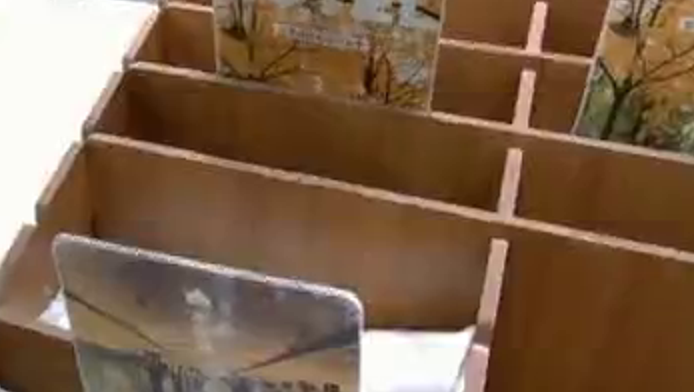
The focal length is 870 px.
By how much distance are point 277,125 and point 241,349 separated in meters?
0.08

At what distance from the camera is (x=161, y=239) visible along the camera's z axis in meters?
0.21

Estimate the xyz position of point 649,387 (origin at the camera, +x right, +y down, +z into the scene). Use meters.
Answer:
(0.061, 0.039, 0.197)

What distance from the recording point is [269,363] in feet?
0.47

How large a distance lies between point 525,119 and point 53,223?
11.1 centimetres

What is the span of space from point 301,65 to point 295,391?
9.0 cm

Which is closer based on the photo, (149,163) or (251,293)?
(251,293)

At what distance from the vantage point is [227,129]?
21.7 centimetres

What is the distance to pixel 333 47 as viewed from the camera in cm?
20.3

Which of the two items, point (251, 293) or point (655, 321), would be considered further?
point (655, 321)

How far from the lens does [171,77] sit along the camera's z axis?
8.45 inches

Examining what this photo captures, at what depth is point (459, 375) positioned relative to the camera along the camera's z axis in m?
0.18

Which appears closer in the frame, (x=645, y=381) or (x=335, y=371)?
(x=335, y=371)

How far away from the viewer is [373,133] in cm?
20.9

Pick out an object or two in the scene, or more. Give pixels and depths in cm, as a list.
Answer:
- box (617,363): 19.6 cm

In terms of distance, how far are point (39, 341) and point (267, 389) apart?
5.4cm

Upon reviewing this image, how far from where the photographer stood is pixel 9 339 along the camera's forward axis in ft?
0.56

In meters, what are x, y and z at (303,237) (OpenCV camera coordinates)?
(-0.011, 0.009, 0.200)
